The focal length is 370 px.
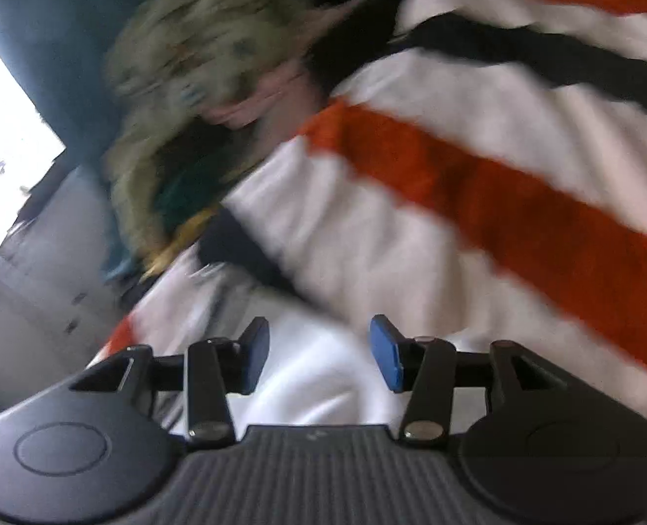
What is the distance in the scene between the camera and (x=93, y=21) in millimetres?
1110

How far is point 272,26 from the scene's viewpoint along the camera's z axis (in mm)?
1047

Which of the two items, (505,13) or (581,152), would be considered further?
(505,13)

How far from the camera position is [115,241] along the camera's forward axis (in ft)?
4.606

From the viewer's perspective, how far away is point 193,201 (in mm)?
1151

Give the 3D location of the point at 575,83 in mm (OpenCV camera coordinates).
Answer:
(246, -169, 260)

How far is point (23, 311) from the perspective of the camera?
134.0cm

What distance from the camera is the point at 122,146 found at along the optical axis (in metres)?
1.261

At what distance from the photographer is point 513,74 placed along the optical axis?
1.042 ft

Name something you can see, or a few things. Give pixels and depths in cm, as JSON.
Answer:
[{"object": "striped garment", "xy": [484, 190], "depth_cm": 28.5}]

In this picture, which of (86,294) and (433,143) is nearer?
(433,143)

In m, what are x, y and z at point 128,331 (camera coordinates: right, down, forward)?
(-0.295, 0.108, 0.494)

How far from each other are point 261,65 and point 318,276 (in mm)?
1005

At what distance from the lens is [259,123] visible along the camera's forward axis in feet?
3.676

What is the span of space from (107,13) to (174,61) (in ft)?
1.788

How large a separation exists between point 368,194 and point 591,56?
29.5 centimetres

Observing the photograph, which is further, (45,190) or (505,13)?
(45,190)

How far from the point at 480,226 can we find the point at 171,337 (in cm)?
38.0
